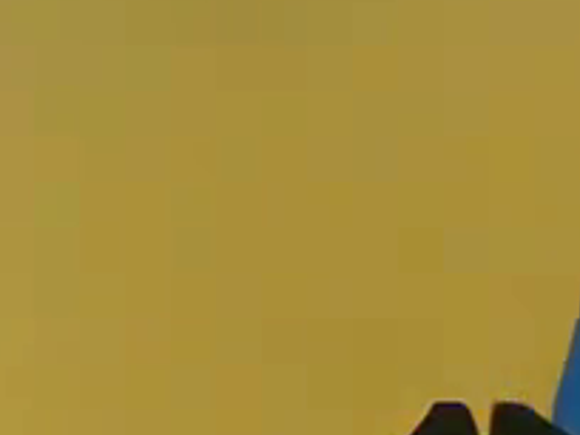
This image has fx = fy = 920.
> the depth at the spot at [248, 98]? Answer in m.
0.249 metres
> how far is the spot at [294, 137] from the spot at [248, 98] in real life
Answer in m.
0.016 metres
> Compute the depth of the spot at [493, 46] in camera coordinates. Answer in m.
0.247 metres
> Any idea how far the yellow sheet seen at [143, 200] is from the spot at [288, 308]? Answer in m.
0.047 metres
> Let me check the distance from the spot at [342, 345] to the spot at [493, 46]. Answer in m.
0.090 metres
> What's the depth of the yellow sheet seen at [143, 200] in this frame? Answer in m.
0.247 metres
